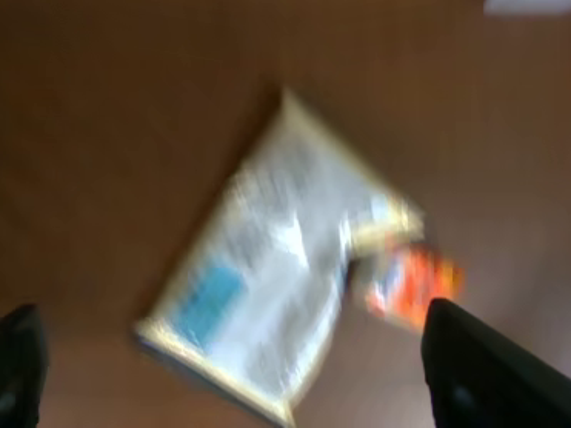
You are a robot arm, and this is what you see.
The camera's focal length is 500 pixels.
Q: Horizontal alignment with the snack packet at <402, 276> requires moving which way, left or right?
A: right
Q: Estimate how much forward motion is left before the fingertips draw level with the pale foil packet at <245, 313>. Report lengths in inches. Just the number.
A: 8.2
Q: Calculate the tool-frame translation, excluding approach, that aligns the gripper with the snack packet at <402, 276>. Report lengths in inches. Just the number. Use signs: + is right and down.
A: 4.9, 7.1
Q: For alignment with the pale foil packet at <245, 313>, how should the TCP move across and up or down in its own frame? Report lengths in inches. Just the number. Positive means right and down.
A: 0.2, 7.8
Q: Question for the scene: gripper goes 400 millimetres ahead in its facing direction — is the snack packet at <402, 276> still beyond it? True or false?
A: false
